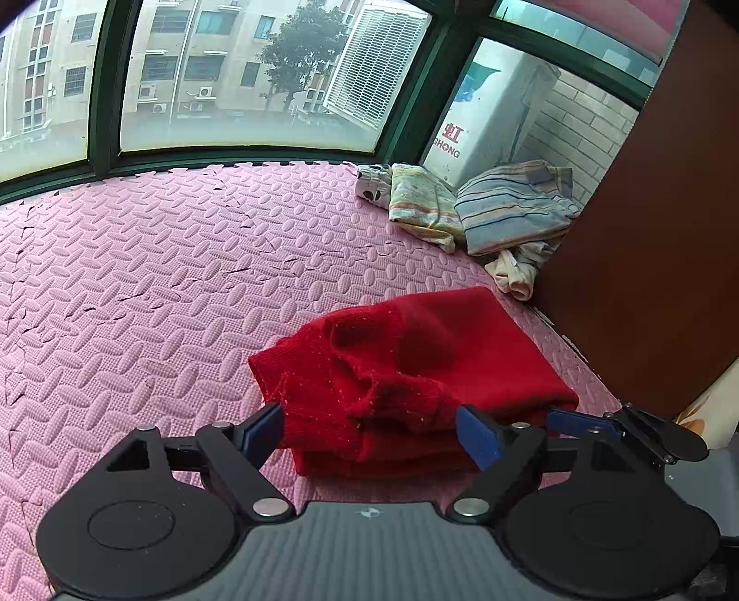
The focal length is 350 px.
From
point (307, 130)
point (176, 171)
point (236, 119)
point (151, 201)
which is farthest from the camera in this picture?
point (307, 130)

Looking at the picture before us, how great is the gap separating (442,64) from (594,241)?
50.9 centimetres

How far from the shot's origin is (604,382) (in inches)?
16.48

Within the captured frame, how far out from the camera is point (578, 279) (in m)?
0.426

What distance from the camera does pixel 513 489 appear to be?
0.216 ft

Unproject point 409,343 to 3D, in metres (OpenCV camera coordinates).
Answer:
(0.024, 0.011, 0.219)

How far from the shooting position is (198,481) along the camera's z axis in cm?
18.2

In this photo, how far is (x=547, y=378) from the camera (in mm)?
260

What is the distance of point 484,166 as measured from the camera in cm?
90.6

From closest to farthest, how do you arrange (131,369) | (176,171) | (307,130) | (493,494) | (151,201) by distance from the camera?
(493,494) < (131,369) < (151,201) < (176,171) < (307,130)

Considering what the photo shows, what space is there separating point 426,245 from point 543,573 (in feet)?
1.628

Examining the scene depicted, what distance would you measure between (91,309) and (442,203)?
52.4 centimetres

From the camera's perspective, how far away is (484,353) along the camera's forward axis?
273 mm

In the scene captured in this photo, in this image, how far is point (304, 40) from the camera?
0.446m

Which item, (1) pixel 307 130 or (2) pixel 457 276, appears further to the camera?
(1) pixel 307 130

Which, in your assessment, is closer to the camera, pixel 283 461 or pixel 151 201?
pixel 283 461

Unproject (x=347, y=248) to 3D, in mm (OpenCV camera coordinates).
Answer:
(-30, -99, 428)

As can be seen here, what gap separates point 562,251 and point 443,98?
474 mm

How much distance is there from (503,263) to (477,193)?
14.7 centimetres

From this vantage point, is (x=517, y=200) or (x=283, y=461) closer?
(x=283, y=461)

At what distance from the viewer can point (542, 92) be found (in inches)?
30.71

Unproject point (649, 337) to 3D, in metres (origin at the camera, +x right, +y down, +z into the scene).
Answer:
(0.380, 0.015, 0.357)

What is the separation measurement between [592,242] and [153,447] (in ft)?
1.670
